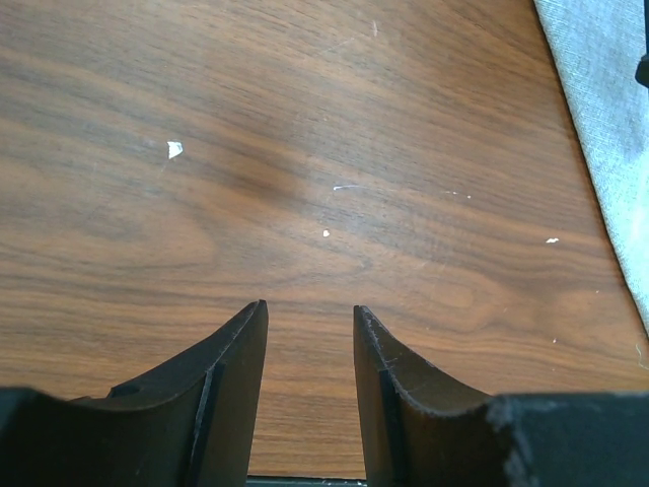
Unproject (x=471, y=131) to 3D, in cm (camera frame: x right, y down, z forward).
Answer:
(7.6, -6.2, 21.3)

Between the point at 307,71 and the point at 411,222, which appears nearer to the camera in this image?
the point at 307,71

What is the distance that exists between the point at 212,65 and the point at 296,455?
26.0 cm

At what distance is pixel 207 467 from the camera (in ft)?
0.239

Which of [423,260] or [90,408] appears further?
[423,260]

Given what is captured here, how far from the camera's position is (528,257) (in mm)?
257

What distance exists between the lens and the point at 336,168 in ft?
0.676

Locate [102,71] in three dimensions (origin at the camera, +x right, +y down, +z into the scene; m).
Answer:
(-0.097, -0.075, 0.167)

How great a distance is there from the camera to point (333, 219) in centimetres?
21.7

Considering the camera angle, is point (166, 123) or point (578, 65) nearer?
point (166, 123)

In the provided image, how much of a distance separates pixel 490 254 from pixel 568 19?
13.1 centimetres

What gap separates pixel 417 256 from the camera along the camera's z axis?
23.8 cm

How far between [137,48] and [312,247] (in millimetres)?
124

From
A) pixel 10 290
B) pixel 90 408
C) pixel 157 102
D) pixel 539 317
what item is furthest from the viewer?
pixel 539 317

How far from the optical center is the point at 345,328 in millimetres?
249

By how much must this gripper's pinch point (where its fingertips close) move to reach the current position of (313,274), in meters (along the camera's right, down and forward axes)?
(-0.002, -0.008, 0.081)

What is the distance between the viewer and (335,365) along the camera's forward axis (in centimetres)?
26.0

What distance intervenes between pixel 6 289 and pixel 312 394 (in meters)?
0.183

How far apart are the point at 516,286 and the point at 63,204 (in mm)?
268

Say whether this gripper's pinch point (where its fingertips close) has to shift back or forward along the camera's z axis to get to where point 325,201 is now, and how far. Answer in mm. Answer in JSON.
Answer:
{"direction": "forward", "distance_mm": 64}

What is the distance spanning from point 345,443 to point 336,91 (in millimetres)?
244

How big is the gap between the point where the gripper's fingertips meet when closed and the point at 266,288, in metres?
0.083

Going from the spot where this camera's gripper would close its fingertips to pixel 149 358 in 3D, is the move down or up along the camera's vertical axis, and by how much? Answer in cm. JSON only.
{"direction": "down", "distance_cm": 4.1}

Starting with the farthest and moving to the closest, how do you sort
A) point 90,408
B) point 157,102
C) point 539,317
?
point 539,317, point 157,102, point 90,408

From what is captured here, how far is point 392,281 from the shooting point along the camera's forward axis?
24.2 cm

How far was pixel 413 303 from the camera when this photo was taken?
25.3 cm

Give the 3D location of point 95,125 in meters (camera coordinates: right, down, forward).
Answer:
(-0.105, -0.054, 0.175)
